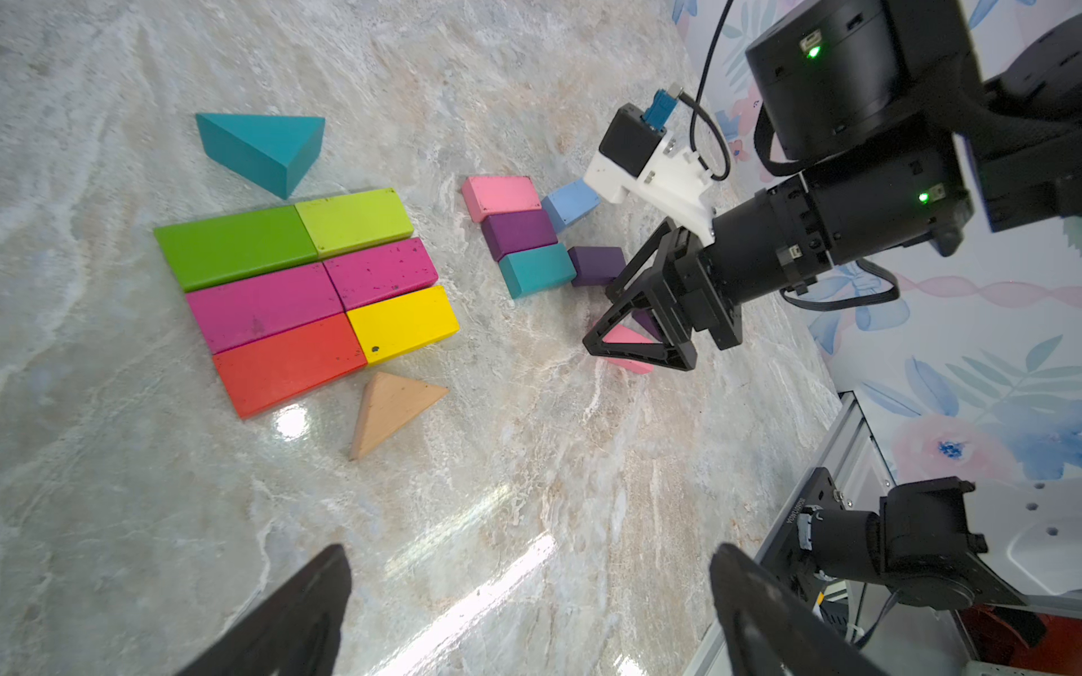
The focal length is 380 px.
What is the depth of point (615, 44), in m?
0.481
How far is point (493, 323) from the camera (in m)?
0.275
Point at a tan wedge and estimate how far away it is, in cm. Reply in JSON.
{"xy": [391, 410], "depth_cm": 19.3}
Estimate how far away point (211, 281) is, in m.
0.179
